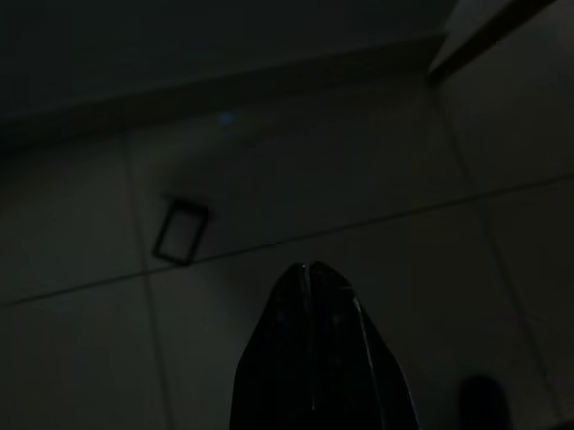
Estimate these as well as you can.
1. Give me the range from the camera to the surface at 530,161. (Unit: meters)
0.827
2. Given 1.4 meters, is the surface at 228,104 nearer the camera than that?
yes
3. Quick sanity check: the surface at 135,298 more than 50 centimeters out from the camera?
yes
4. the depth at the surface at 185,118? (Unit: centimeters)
80.1
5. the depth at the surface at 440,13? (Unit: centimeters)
71.7
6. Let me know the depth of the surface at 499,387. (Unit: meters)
0.658
